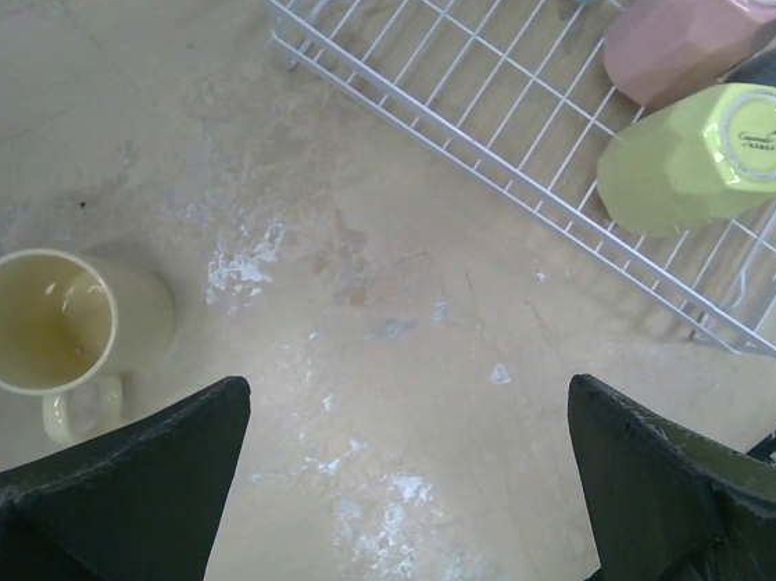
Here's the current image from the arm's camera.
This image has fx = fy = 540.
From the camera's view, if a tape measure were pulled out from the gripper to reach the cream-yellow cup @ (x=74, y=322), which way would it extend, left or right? Left.
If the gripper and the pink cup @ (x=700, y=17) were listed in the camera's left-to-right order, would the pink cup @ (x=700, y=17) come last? Yes.
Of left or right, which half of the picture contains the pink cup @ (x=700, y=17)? Right.
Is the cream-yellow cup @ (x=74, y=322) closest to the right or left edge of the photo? Left.
